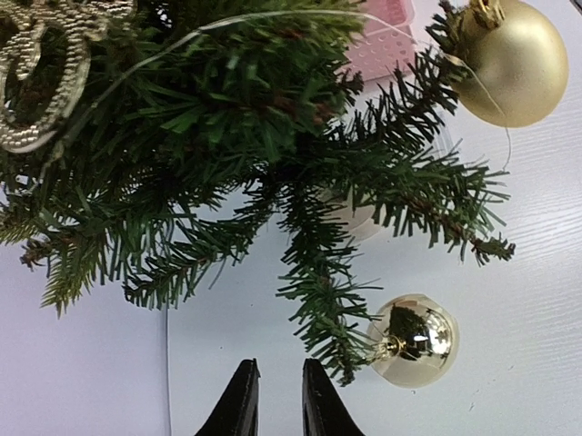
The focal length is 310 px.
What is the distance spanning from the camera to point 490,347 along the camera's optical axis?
22.4 centimetres

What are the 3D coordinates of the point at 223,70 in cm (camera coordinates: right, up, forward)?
(-1.3, 3.1, 6.3)

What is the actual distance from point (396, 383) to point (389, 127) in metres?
0.246

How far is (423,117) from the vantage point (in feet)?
0.413

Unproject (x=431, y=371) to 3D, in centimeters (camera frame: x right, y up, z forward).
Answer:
(14.1, -15.1, 24.3)

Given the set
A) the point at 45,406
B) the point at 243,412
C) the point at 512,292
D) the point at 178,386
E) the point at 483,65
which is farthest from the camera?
the point at 178,386

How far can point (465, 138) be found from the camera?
28.7 cm

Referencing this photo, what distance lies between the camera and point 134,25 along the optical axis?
1.98 inches

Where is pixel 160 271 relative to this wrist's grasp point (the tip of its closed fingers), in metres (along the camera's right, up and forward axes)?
(-0.054, 0.027, 0.037)

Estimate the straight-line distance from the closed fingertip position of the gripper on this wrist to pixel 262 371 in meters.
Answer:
0.292

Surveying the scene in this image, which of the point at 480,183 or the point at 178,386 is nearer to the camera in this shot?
the point at 480,183

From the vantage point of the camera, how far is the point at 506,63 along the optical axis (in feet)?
0.273

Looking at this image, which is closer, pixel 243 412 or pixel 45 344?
pixel 243 412

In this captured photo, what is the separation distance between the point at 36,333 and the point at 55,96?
41.5 centimetres

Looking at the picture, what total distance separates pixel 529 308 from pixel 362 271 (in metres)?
0.179

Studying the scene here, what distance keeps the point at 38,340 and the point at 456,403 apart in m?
0.488

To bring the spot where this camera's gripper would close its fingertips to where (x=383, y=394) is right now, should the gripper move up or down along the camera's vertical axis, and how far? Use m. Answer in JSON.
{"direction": "down", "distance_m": 0.132}

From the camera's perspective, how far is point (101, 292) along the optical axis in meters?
0.395

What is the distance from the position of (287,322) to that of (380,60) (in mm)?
329

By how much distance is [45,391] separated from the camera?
0.274 m

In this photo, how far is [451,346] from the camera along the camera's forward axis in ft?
0.800

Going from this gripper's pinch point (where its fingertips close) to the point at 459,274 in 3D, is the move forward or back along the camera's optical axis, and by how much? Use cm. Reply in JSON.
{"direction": "forward", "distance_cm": 16.8}

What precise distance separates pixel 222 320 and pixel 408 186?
0.356 metres

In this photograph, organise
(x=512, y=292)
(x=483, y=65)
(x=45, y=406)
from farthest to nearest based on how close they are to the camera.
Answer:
(x=45, y=406) → (x=512, y=292) → (x=483, y=65)

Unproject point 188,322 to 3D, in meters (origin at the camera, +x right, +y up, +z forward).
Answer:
(-0.141, -0.164, 0.432)

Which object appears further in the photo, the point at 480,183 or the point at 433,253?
the point at 433,253

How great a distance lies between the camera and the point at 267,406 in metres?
0.328
